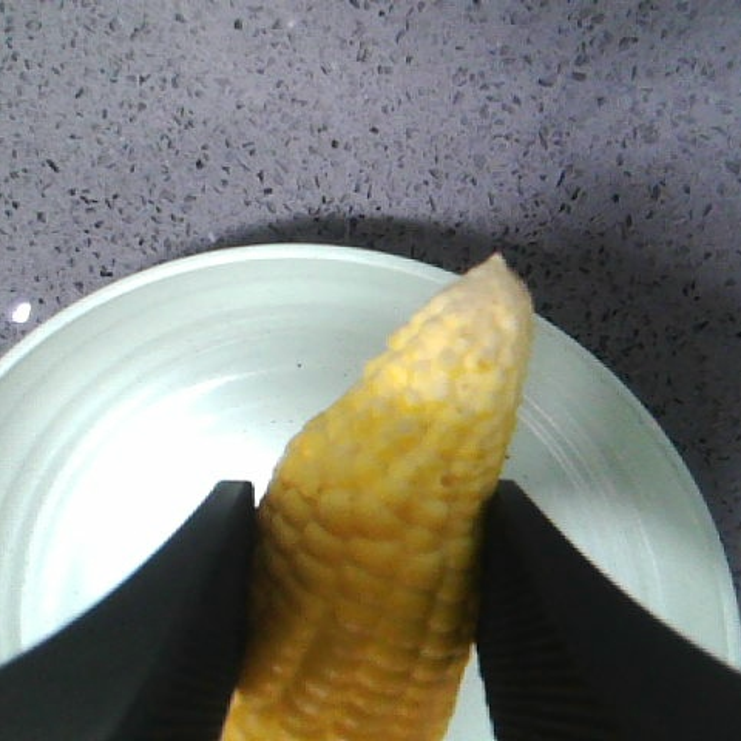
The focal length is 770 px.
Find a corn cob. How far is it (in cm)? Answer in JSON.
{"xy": [363, 578], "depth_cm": 10.6}
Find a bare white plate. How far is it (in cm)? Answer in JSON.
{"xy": [172, 385], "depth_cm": 18.7}
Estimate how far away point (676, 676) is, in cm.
7.0
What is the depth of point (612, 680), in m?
0.069
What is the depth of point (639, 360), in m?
0.193
